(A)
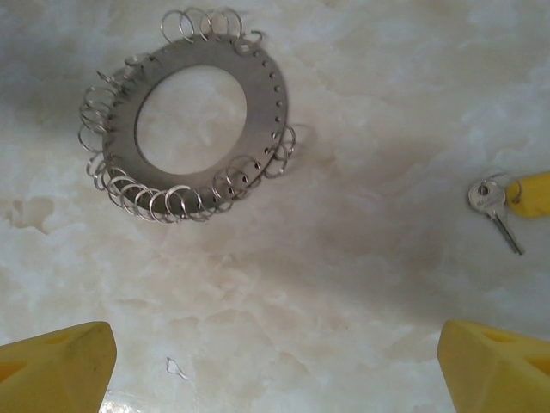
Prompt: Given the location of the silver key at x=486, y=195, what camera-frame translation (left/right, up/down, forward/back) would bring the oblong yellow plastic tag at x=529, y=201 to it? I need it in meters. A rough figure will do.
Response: Left: 0.02 m, up: 0.00 m, forward: 0.01 m

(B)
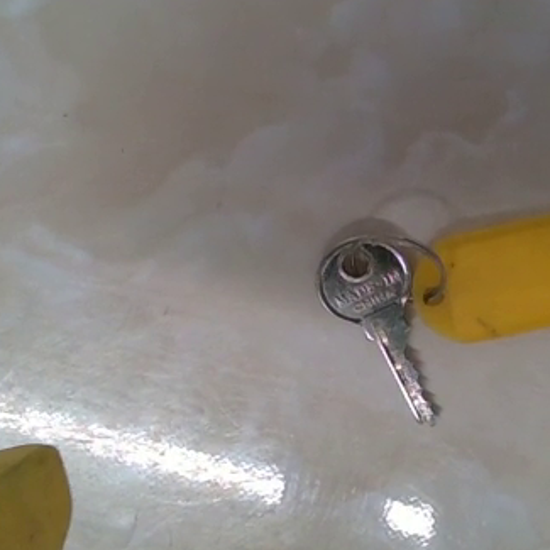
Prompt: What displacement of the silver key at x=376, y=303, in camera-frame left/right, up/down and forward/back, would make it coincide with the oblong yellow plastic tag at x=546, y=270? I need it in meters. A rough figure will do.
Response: Right: 0.03 m, up: 0.01 m, back: 0.00 m

